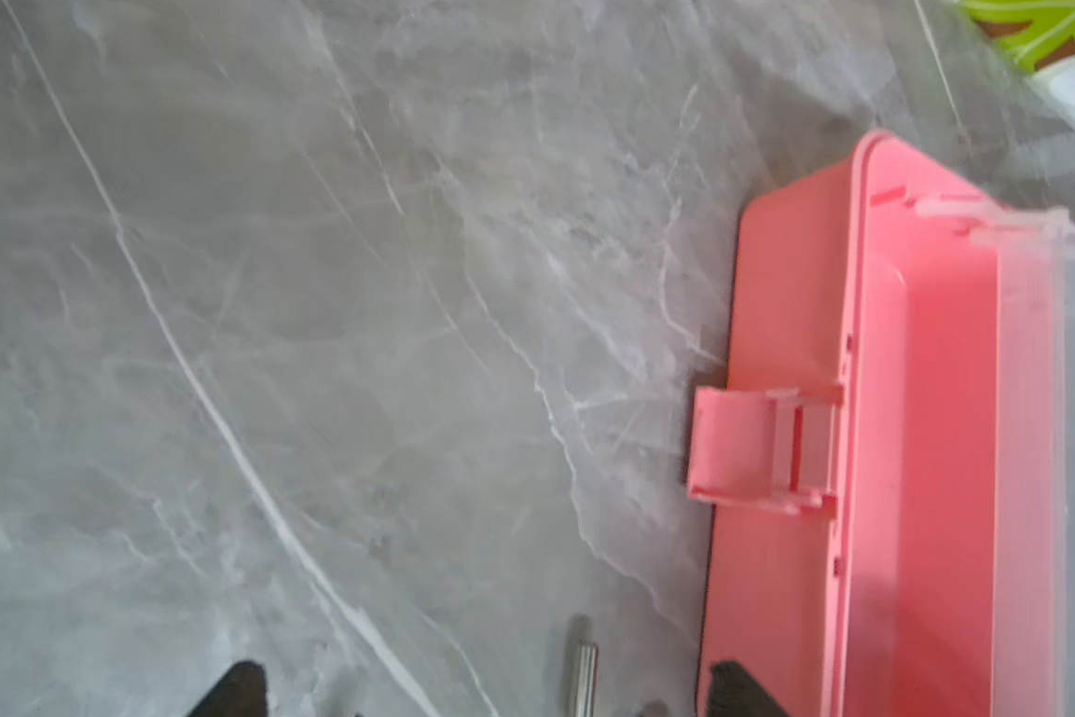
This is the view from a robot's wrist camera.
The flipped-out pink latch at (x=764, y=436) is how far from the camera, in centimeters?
27.4 centimeters.
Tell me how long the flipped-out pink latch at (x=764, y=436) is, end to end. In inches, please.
2.6 inches.
